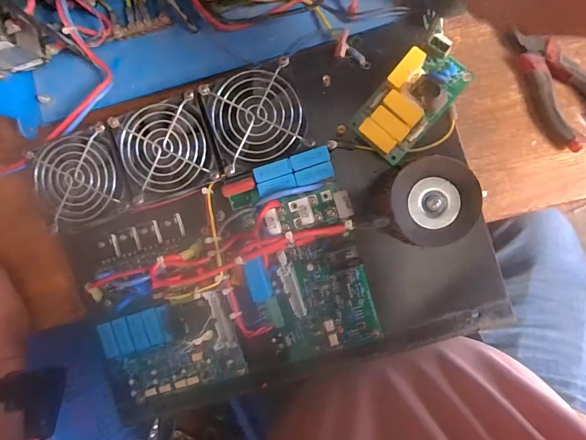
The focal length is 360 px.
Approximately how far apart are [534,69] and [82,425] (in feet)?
3.505

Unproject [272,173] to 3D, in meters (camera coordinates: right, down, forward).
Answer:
(-0.017, -0.038, 0.295)

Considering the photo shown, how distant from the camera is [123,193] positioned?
12.81 inches

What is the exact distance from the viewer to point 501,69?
0.340 metres

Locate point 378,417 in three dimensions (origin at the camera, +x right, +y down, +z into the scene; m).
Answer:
(0.071, 0.165, 0.305)

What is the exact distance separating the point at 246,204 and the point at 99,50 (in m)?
0.204

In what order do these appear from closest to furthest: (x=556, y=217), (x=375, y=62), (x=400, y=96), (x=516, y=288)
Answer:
(x=400, y=96)
(x=375, y=62)
(x=516, y=288)
(x=556, y=217)

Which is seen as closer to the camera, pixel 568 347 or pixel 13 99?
pixel 13 99

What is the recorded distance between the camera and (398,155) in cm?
31.9

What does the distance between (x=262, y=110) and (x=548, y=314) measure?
0.453 metres

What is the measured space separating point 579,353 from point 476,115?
342mm

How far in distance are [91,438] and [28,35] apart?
89.7 centimetres

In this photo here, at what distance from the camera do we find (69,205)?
0.334 meters

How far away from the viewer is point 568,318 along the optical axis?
0.471 metres

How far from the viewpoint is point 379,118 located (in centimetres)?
29.6

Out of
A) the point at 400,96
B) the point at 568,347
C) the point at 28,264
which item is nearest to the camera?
the point at 400,96

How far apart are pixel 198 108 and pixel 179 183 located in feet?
0.220

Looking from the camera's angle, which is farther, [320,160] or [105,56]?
[105,56]

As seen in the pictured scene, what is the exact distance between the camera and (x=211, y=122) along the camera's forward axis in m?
0.309

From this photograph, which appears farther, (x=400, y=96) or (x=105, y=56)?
(x=105, y=56)

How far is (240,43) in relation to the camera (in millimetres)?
334

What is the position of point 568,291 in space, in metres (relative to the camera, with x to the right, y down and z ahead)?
(0.369, 0.096, 0.488)

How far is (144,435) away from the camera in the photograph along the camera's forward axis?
0.927 metres
